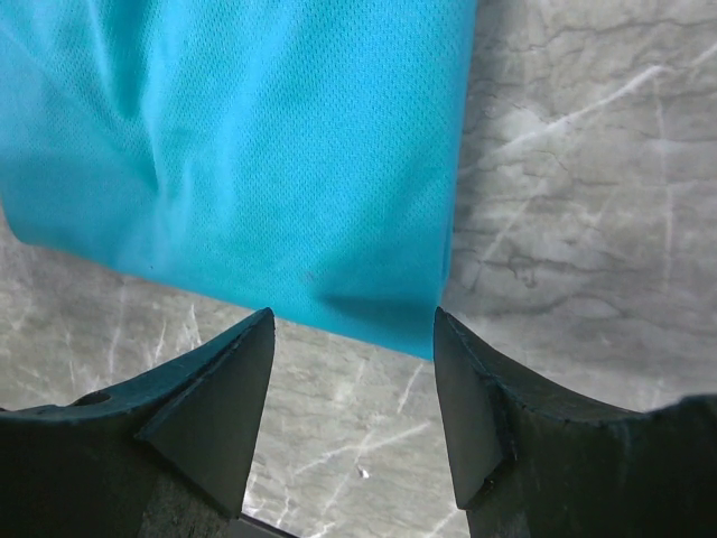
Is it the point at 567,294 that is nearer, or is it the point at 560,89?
the point at 560,89

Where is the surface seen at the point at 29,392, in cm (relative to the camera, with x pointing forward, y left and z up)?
(32.8, 25.5, -9.5)

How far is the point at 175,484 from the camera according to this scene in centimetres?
7.5

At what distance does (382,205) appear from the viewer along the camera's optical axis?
0.143 metres

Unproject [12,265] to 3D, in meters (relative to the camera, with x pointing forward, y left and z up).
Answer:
(0.273, 0.223, 0.001)

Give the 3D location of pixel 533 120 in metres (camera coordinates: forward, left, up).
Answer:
(0.137, -0.052, 0.046)

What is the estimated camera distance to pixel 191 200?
0.177 metres

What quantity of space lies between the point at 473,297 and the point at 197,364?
0.344 feet

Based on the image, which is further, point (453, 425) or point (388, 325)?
point (388, 325)

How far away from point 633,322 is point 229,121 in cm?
15.5

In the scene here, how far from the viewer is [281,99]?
0.141 m

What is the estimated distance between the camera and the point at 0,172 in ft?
0.692

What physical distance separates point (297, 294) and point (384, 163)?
6.3 cm

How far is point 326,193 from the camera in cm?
14.9

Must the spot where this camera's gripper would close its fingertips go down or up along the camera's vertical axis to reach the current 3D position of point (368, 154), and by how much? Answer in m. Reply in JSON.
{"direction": "up", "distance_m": 0.054}

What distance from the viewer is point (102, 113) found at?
7.02 inches

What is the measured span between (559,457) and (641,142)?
0.112m

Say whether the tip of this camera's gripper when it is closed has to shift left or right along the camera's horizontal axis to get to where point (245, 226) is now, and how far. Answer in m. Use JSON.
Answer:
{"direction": "left", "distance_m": 0.041}

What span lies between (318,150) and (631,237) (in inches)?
4.08

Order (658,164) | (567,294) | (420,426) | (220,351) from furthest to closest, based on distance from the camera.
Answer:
(420,426)
(567,294)
(658,164)
(220,351)

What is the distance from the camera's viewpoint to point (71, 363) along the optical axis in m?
0.290

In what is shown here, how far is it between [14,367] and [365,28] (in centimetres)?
35.7

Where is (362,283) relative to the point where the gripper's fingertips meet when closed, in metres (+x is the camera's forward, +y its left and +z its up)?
(0.009, -0.003, 0.013)

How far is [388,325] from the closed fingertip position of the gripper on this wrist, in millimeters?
21

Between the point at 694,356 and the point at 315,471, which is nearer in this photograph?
the point at 694,356

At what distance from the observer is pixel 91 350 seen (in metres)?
0.275

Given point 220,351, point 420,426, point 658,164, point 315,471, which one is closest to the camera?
point 220,351
